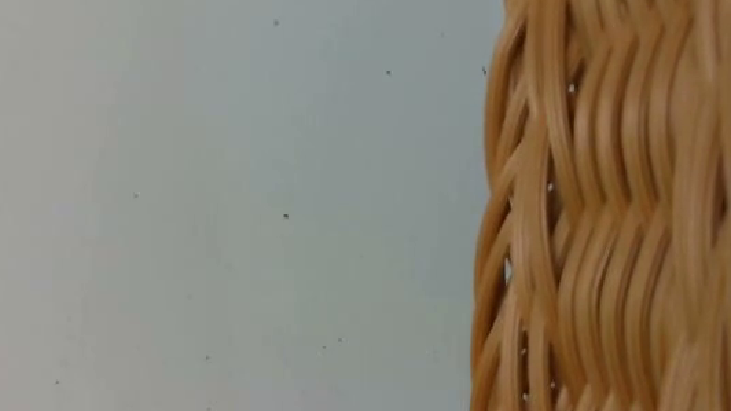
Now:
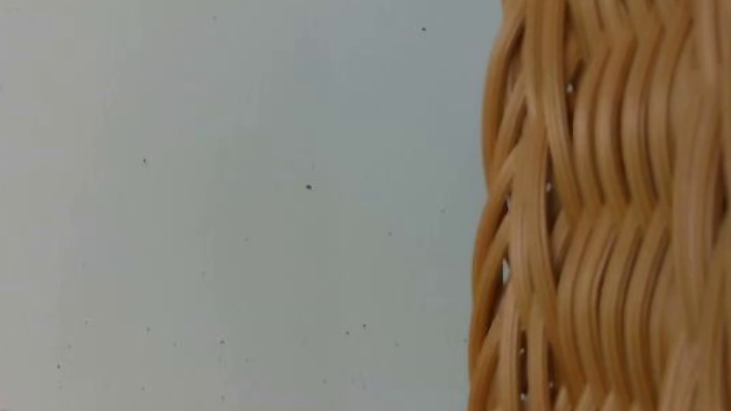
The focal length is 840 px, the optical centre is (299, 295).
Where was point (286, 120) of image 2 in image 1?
[262, 151]
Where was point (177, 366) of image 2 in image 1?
[166, 379]
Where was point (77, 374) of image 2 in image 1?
[73, 388]
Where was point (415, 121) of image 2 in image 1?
[383, 150]
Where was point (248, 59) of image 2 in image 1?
[226, 97]
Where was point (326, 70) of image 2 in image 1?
[298, 105]
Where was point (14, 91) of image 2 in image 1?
[12, 131]
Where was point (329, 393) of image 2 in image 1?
[308, 403]
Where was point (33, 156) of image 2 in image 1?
[30, 189]
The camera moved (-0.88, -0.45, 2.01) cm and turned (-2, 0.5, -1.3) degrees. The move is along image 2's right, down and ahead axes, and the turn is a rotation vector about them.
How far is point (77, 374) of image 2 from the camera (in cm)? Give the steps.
Same point in image 1: (73, 388)
Lens distortion: small
With the camera's turn undone = (73, 388) rotated by (2, -0.5, 1.3) degrees = (64, 353)
Shift in y = 353 − 374 = -21 px
Pixels from centre = 353 − 295 = 58 px
Depth = (focal length × move down − pixels from centre × move ahead) ÷ shift = (840 × (-0.45) − 58 × 2.01) ÷ (-21) = (-378 − 116.58) ÷ (-21) = -494.58 ÷ (-21) = 23.6 cm
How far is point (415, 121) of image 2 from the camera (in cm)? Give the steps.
Same point in image 1: (383, 150)
Lens distortion: small
With the camera's turn undone = (383, 150) rotated by (2, -0.5, 1.3) degrees = (380, 122)
Shift in x = 380 − 415 = -35 px
Pixels from centre = 380 − 299 = 81 px
Depth = (focal length × move right − pixels from centre × move ahead) ÷ shift = (840 × (-0.88) − 81 × 2.01) ÷ (-35) = (-739.2 − 162.81) ÷ (-35) = -902.01 ÷ (-35) = 25.8 cm
